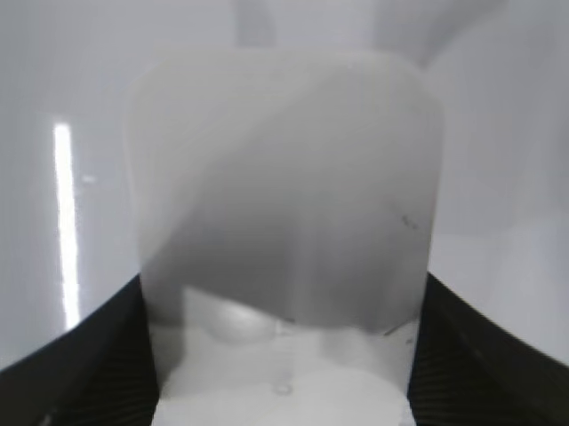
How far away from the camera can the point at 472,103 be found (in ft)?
0.601

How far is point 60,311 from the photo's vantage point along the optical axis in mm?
227

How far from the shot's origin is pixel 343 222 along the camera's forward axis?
86 mm

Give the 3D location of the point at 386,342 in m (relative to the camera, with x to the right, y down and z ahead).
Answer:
(0.022, 0.033, 0.099)

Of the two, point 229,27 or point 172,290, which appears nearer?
point 172,290

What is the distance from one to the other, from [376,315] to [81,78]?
0.169m

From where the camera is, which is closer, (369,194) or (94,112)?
(369,194)

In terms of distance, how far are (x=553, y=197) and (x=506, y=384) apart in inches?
5.89

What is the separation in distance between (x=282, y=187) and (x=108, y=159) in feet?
0.480

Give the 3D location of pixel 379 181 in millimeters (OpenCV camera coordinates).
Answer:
(18, -3, 84)

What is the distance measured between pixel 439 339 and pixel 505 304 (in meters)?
0.137

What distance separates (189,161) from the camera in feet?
0.270

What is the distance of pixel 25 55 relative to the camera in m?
0.195

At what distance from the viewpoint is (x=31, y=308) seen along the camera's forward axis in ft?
0.747

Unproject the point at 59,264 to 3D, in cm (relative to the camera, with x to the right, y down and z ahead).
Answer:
(-11.4, 3.4, 22.0)

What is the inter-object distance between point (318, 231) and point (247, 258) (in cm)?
1.6

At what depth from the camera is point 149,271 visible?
0.306 ft

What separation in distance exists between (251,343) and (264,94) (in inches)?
2.15

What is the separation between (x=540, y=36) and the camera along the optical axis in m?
0.175

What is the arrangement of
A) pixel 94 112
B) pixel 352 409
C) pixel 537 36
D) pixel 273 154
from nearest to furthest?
pixel 273 154 → pixel 352 409 → pixel 537 36 → pixel 94 112

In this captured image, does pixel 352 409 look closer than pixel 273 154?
No

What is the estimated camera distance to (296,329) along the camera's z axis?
9.6cm

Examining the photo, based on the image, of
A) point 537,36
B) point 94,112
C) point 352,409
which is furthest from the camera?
point 94,112
